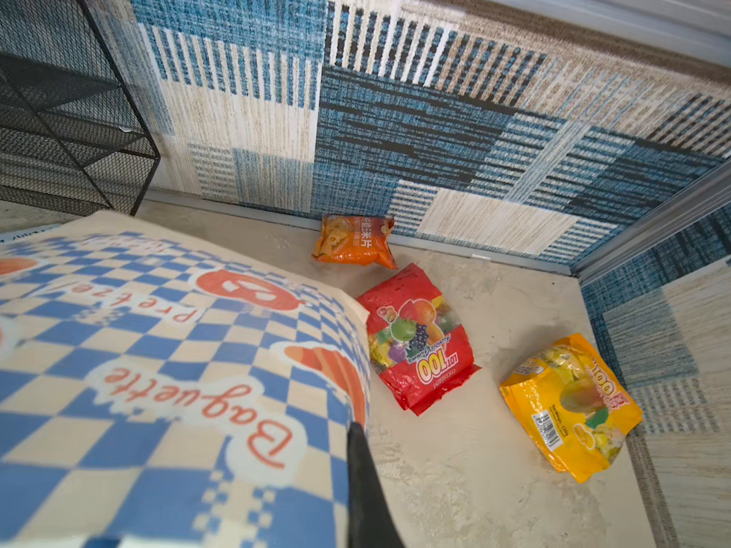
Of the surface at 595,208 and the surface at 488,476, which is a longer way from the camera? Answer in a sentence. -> Checking the surface at 595,208 against the surface at 488,476, the farther from the camera turns out to be the surface at 595,208.
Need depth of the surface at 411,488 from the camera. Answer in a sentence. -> The distance between the lens and the surface at 411,488 is 16.0 inches.
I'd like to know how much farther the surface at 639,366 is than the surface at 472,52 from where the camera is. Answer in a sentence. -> The surface at 639,366 is farther from the camera than the surface at 472,52 by 7.9 inches.
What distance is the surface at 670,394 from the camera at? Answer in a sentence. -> The distance between the lens and the surface at 670,394 is 19.9 inches.
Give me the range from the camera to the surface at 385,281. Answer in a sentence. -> The camera depth at the surface at 385,281 is 19.4 inches.
